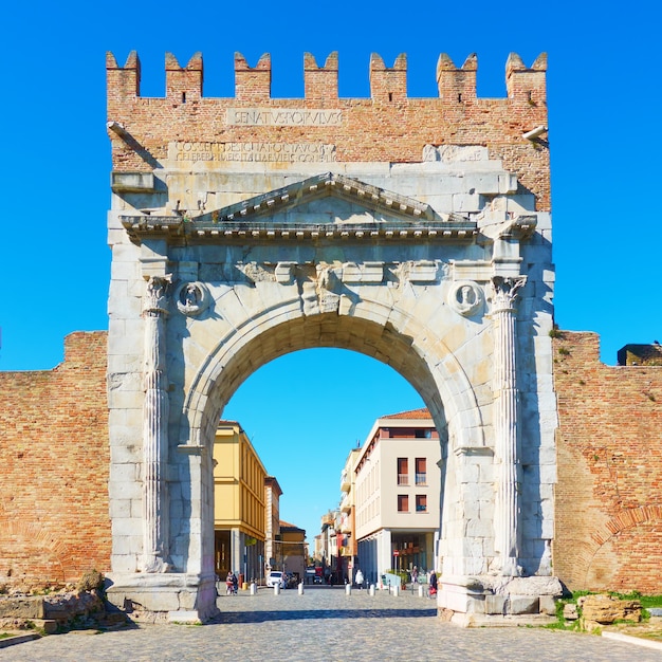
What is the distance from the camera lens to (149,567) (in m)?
17.7

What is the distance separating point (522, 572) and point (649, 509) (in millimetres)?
2880

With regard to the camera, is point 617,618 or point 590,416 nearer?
point 617,618

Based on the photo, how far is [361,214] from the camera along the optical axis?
1916cm

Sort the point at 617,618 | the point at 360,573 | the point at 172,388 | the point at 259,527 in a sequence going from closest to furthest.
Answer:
the point at 617,618 < the point at 172,388 < the point at 360,573 < the point at 259,527

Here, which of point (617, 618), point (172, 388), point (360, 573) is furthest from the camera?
point (360, 573)

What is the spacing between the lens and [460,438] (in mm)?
18547

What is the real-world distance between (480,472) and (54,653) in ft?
27.7

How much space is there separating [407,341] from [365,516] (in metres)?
43.9

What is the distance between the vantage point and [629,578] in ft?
60.4

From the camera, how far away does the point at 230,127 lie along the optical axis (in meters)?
19.7

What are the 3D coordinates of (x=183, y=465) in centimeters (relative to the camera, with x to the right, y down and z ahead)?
(-274, 250, 1845)

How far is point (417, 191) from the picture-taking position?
19.4m

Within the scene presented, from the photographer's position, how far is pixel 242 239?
19.0 metres

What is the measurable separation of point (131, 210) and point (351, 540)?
58854 millimetres

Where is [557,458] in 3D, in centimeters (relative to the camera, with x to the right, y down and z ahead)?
(424, 238, 1859)

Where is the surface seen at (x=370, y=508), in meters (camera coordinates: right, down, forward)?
(2.27, 10.14, 56.97)

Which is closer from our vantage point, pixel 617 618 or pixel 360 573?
pixel 617 618

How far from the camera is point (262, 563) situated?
6109 cm

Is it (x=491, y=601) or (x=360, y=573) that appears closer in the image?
(x=491, y=601)

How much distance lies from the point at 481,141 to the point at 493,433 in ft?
19.1

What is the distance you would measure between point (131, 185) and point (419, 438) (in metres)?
34.0

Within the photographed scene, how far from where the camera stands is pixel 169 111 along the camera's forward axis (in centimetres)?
1975
